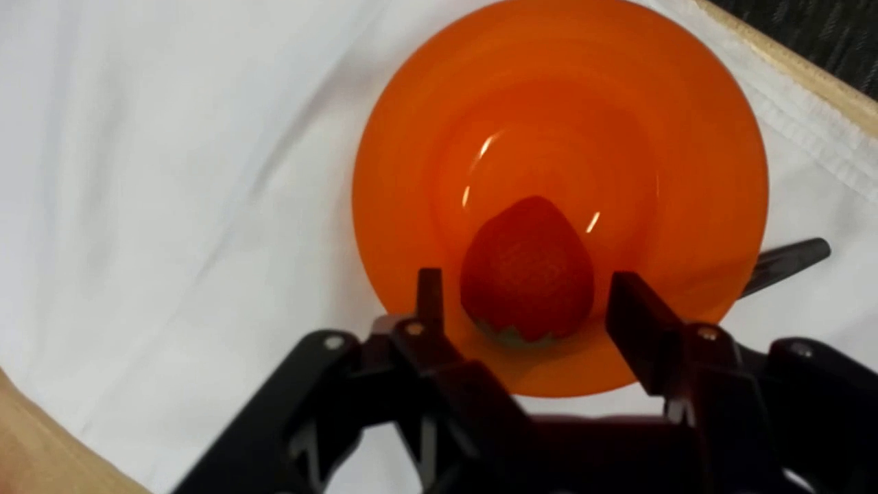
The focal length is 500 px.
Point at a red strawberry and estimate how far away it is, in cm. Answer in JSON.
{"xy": [525, 272], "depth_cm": 16.2}
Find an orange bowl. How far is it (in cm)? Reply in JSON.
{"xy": [565, 101], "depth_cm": 17.1}
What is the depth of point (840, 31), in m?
1.06
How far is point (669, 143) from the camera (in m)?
0.16
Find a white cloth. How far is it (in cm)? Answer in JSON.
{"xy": [187, 105], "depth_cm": 21.3}
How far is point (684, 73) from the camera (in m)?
0.15
